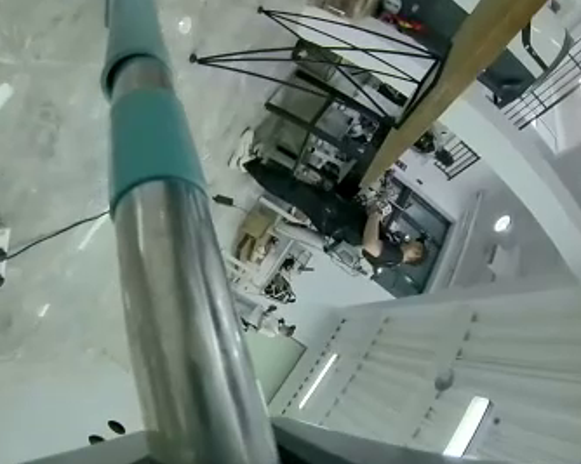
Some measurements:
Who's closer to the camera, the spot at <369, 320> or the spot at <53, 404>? The spot at <53, 404>.
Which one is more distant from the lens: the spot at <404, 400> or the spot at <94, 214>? The spot at <404, 400>.
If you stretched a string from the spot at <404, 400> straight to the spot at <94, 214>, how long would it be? Around 11.9 feet.
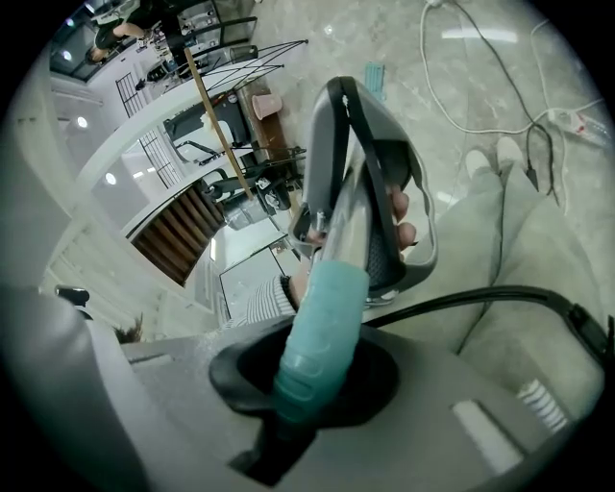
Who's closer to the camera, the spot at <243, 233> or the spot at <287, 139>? The spot at <287, 139>.
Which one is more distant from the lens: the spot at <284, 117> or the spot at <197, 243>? The spot at <197, 243>.
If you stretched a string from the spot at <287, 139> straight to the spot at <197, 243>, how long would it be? Around 9.4 feet.
